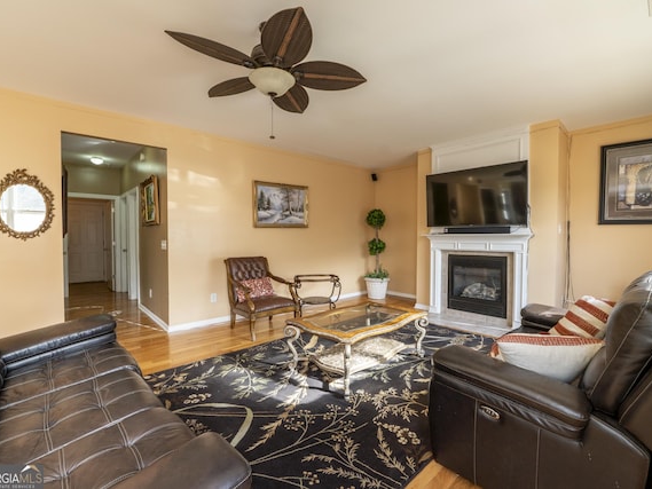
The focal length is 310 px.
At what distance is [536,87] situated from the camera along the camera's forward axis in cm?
281

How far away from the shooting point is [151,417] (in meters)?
1.29

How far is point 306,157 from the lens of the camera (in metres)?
5.28

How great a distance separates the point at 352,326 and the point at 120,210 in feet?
20.3

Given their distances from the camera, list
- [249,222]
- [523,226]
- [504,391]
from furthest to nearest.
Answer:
1. [249,222]
2. [523,226]
3. [504,391]

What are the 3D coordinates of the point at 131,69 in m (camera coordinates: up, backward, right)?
(1.42, -2.61, -1.58)

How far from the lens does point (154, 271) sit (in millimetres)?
4609

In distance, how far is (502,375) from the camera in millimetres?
1304

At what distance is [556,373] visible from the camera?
4.41ft

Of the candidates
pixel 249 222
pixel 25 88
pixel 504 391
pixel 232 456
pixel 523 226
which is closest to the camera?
pixel 232 456

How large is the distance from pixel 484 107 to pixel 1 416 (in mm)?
4173

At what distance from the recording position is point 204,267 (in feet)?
14.0

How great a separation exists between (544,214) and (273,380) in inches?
142

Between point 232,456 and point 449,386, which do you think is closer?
point 232,456

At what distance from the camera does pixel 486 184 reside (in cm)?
396

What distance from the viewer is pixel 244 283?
414 centimetres

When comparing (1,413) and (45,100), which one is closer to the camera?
(1,413)

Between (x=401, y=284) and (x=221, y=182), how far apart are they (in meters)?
3.73

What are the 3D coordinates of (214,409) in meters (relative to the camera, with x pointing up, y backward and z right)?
(-1.13, -2.17, -0.75)

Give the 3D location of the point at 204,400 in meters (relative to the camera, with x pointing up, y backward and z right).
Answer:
(-1.12, -2.29, -0.87)

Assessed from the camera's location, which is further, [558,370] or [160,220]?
[160,220]

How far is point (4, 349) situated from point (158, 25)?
6.99ft

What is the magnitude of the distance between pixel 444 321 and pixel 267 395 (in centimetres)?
282
